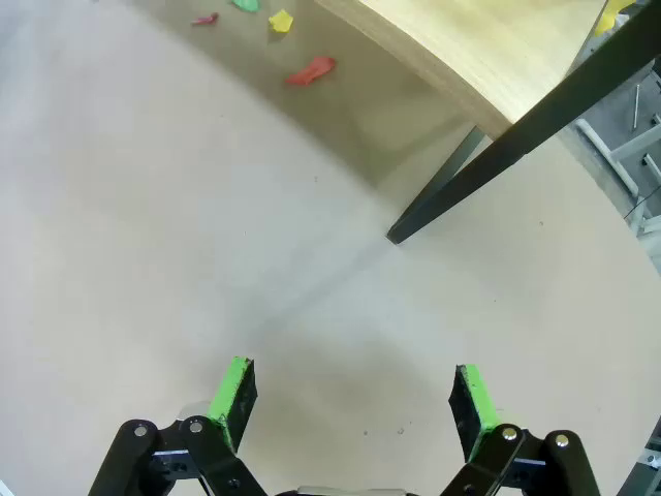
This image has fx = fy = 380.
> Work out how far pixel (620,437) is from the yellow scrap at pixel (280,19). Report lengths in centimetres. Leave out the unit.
47.0
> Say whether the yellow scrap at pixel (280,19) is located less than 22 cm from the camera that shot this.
No
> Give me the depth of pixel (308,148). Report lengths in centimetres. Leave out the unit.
26.5
